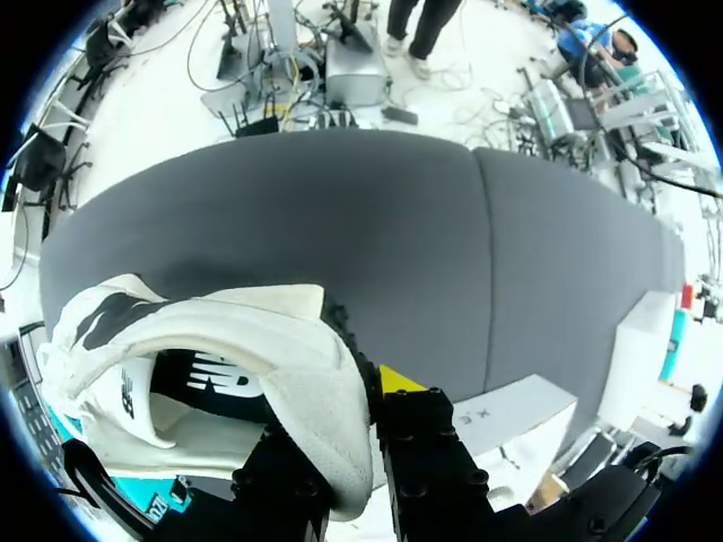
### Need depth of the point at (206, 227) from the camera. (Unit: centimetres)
about 24 cm

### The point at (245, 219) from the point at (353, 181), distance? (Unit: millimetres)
about 129 mm

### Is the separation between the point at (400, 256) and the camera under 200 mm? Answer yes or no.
no

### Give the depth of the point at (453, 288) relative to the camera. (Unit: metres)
about 0.27 m

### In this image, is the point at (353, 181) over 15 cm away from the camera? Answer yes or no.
yes

